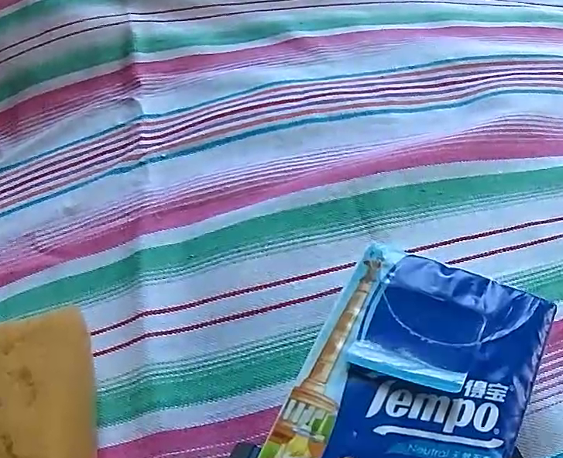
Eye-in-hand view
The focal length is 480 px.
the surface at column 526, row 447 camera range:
4.1 inches
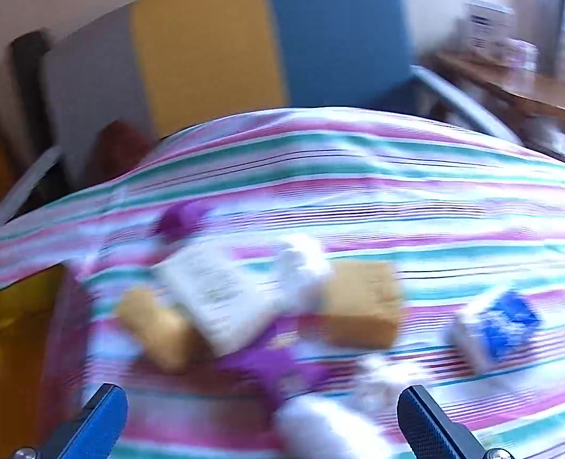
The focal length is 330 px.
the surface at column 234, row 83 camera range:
32.4 inches
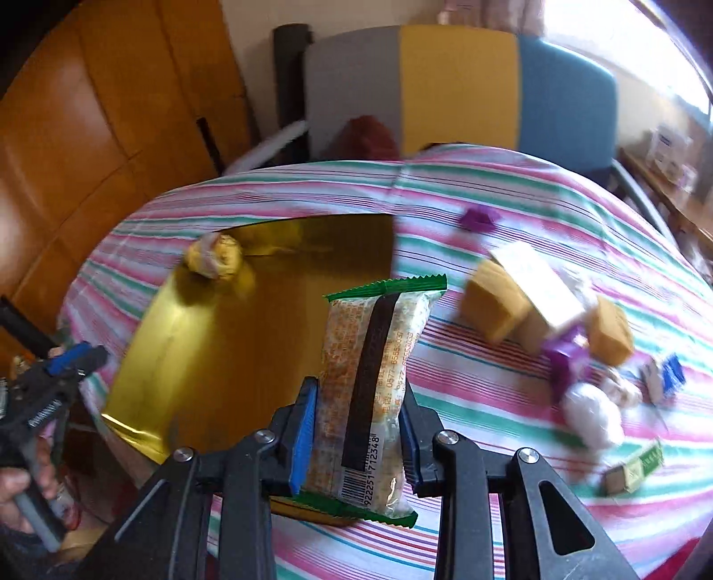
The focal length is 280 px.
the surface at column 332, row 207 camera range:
15.3 inches
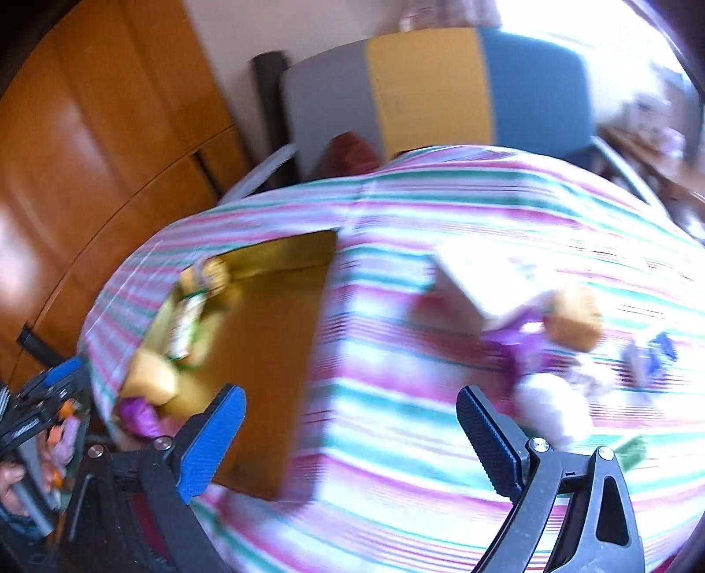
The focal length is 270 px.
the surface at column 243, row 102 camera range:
42.0 inches
